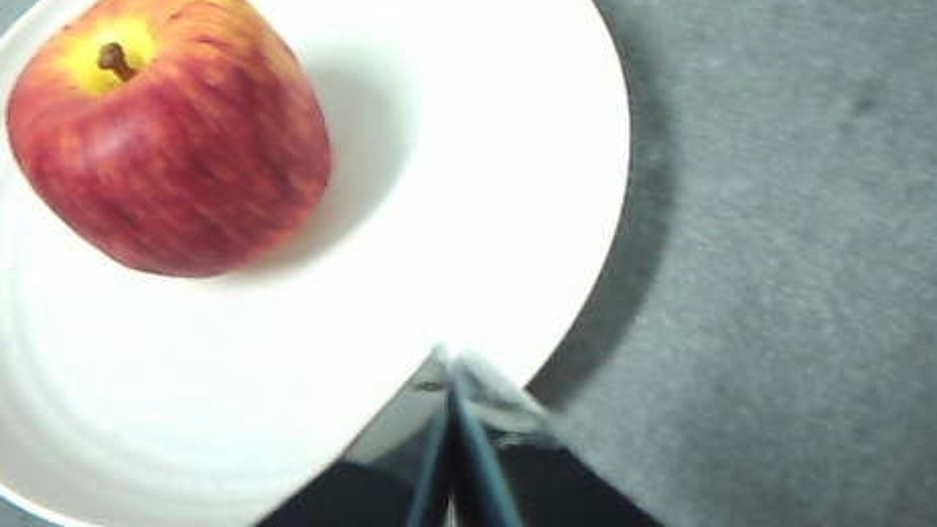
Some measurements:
width across the dark red apple at (x=169, y=122) (millimetres)	68
distance camera to the dark red apple at (x=169, y=122) (millimetres)	200
straight-line distance the dark red apple at (x=169, y=122) to the yellow plate at (x=459, y=82) (millimetres)	95
